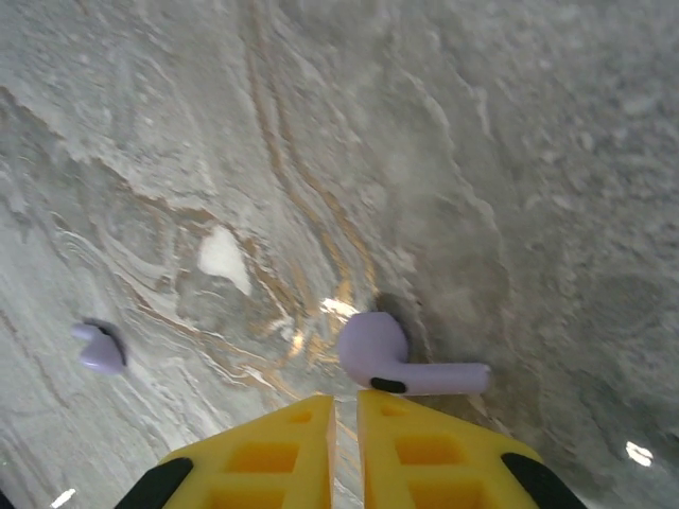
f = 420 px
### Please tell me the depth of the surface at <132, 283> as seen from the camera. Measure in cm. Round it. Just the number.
15

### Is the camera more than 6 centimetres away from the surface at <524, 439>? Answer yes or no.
yes

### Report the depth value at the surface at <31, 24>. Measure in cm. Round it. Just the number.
15

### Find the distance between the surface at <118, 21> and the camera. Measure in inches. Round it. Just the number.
5

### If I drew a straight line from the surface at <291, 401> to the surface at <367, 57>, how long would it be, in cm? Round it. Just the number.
9

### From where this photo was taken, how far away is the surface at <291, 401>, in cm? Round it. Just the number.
12

